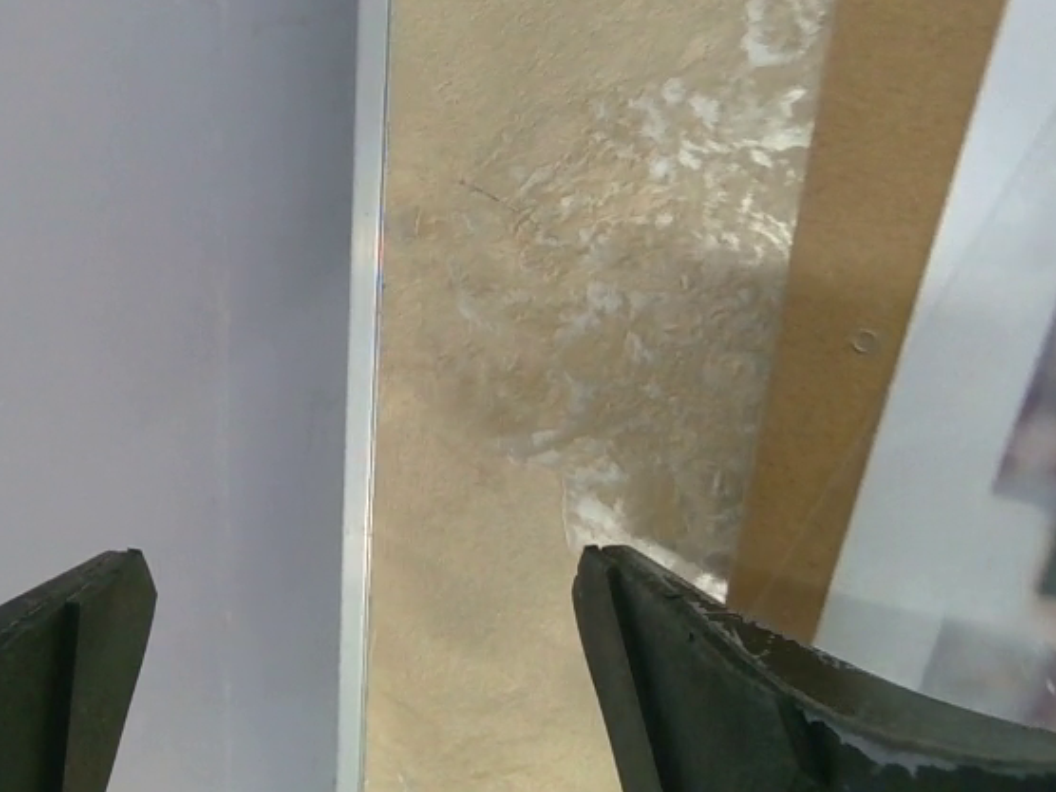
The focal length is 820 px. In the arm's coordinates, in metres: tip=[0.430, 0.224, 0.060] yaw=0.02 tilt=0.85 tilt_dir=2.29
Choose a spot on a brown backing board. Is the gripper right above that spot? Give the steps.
Brown backing board: pixel (916, 10)
Going straight down, the gripper lands at: (481, 509)
Offset right in the picture: about 0.072 m
Offset up in the picture: about 0.090 m
Picture right, in the arm's axes = (cos(yaw), sin(yaw)) = (cos(0.02), sin(0.02)) = (1.000, 0.020)
Picture up, in the arm's axes = (-sin(yaw), cos(yaw)) = (-0.020, 1.000)
Move = offset right * picture right + offset up * picture up = 0.072 * (1.000, 0.020) + 0.090 * (-0.020, 1.000) = (0.070, 0.091) m
New position = tip + move = (0.430, 0.224) + (0.070, 0.091) = (0.500, 0.315) m
Distance to move = sqrt(0.070^2 + 0.091^2) = 0.115 m
Lined up (within 0.02 m)? 0.115 >= 0.02, so no
